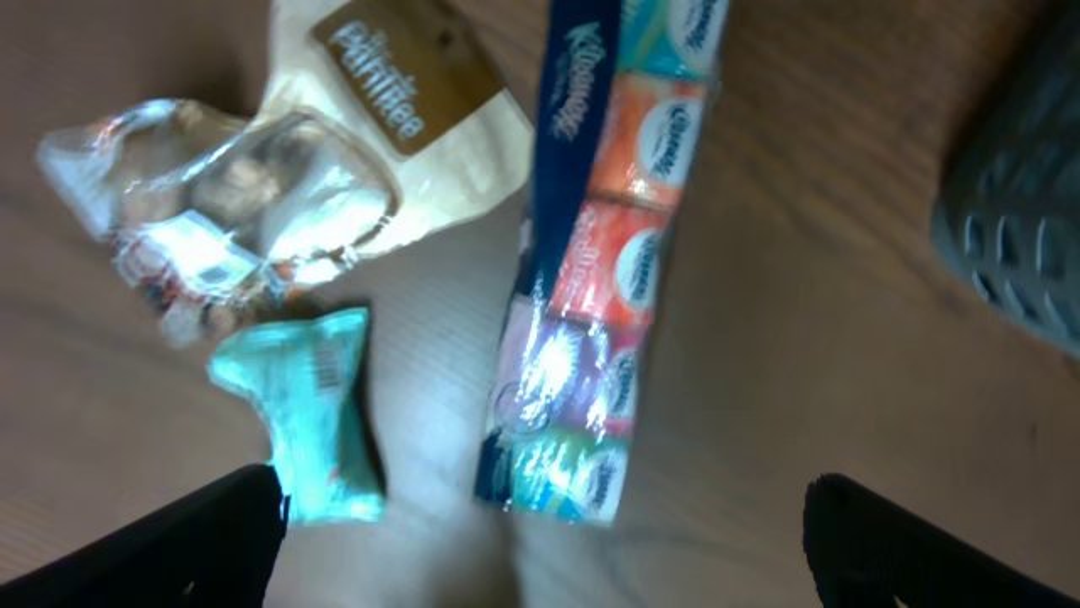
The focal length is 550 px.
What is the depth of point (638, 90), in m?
0.23
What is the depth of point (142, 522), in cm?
7.0
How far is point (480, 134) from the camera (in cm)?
27.7
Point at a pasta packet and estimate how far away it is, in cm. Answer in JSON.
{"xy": [238, 208], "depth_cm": 26.8}
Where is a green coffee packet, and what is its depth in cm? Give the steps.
Location: (287, 363)
Endpoints: (286, 323), (304, 523)
Apparent size = sqrt((304 - 286)**2 + (523 - 323)**2) = 201 px
True size ~ 10.9 cm
Depth = focal length * true size / apparent size = 550 * 10.9 / 201 = 29.8 cm
